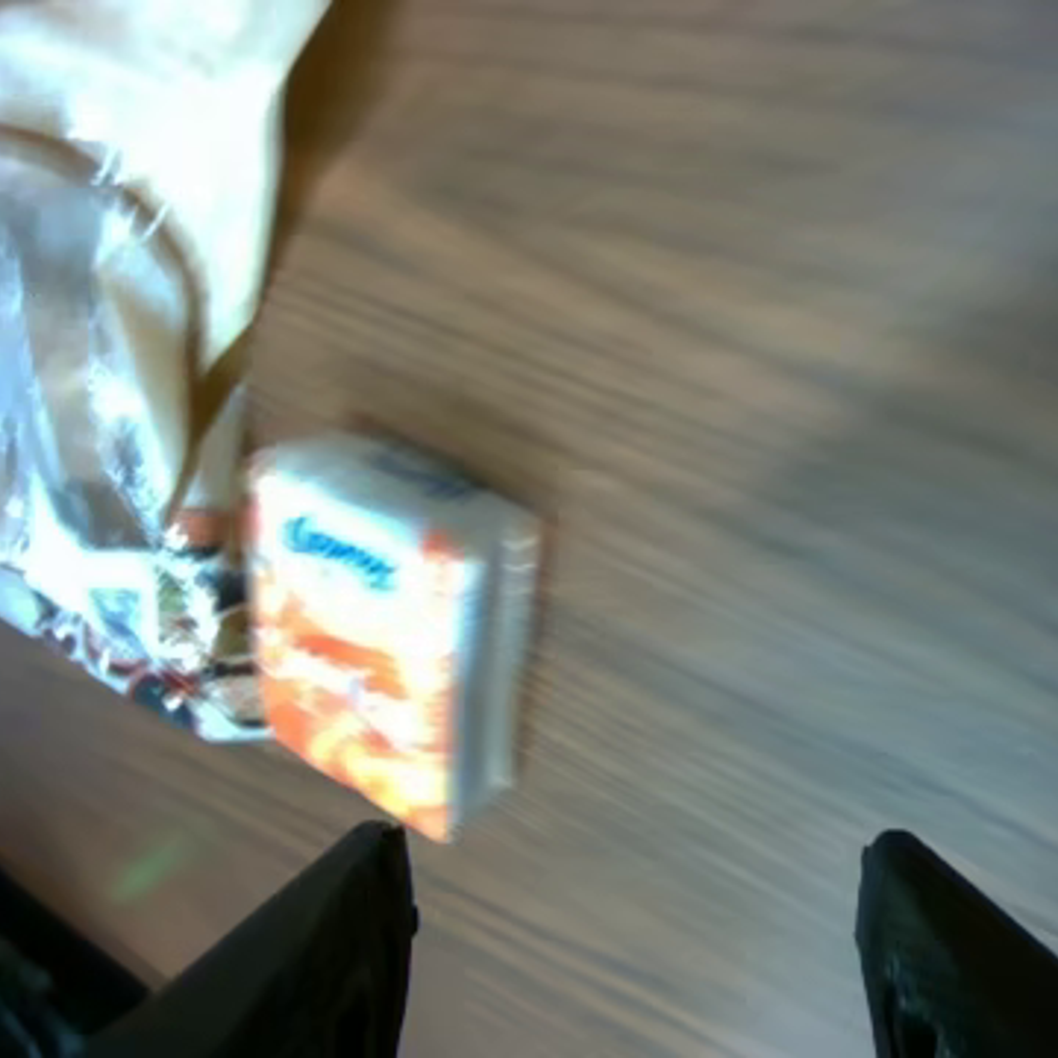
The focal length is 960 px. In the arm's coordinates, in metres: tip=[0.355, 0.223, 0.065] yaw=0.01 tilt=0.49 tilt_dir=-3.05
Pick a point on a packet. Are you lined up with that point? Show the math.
Packet: pixel (389, 548)
Going straight down, the gripper lands at: (861, 561)
Offset right in the picture ≈ -0.077 m
Offset up in the picture ≈ -0.005 m
Picture right, in the arm's axes = (cos(yaw), sin(yaw)) = (cos(0.01), sin(0.01)) = (1.000, 0.010)
Picture up, in the arm's axes = (-sin(yaw), cos(yaw)) = (-0.010, 1.000)
Move = offset right * picture right + offset up * picture up = -0.077 * (1.000, 0.010) + (-0.005) * (-0.010, 1.000) = (-0.077, -0.006) m
Target = tip + move = (0.355, 0.223) + (-0.077, -0.006) = (0.278, 0.217) m
Distance to move = sqrt((-0.077)^2 + (-0.006)^2) = 0.077 m
Lined up (within 0.02 m)? 0.077 >= 0.02, so no
